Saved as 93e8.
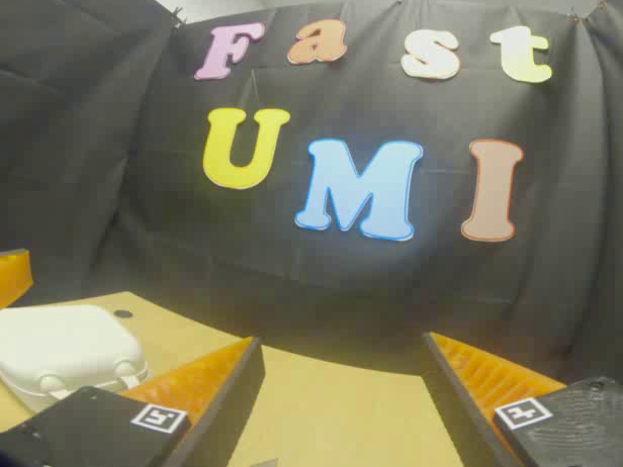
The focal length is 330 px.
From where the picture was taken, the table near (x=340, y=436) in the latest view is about 44.6 centimeters away.
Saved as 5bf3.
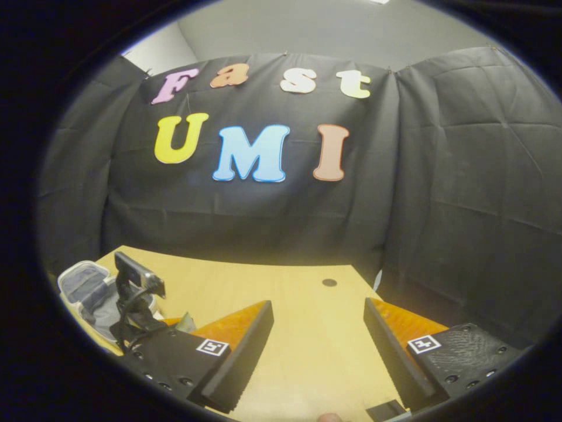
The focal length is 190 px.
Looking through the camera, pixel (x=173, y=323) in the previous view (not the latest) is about 81.2 centimeters away.
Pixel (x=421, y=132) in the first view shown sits 77.3 centimeters from the camera.
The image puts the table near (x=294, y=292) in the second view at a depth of 51.4 centimeters.
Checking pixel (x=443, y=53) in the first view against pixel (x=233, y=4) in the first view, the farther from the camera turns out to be pixel (x=233, y=4) in the first view.
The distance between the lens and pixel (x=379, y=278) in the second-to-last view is 79.9 centimeters.
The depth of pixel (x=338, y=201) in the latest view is 78.3 centimeters.
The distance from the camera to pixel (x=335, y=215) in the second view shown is 78.9 centimeters.
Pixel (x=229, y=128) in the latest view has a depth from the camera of 78.6 centimeters.
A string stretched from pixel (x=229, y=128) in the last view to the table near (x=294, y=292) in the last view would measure 82.1 centimeters.
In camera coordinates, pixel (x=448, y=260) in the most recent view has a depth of 41.6 centimeters.
